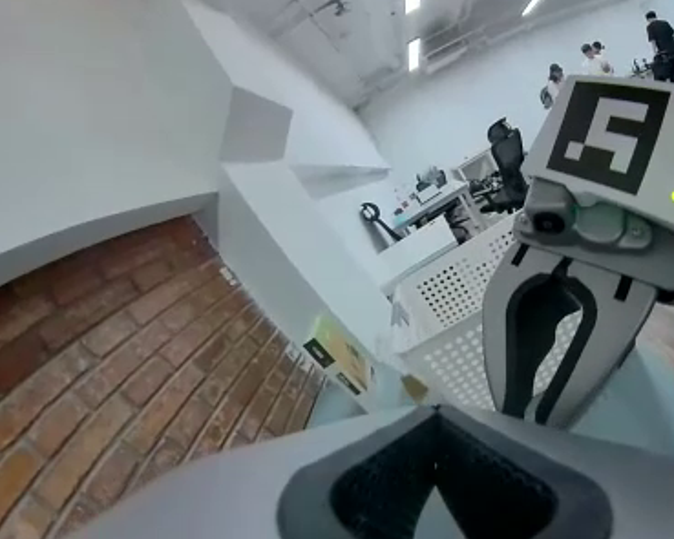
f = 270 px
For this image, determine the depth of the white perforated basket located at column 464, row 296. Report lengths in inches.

20.1 in.

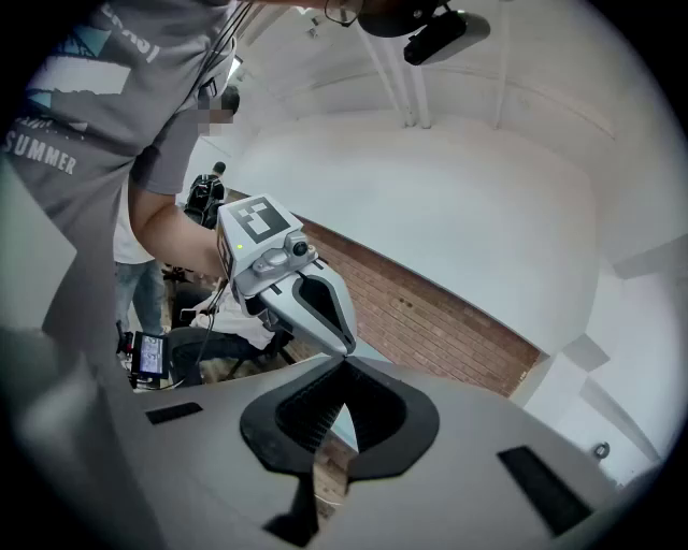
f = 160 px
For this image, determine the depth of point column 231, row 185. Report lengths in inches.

111.8 in.

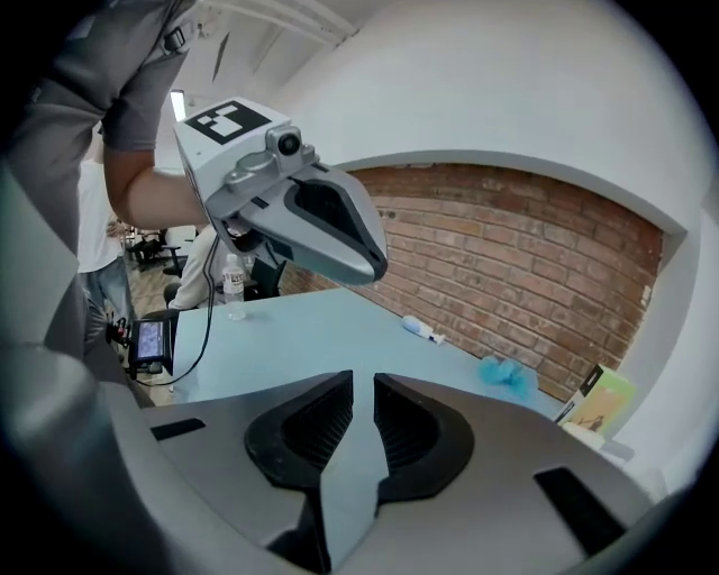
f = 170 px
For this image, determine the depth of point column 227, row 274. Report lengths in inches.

16.5 in.

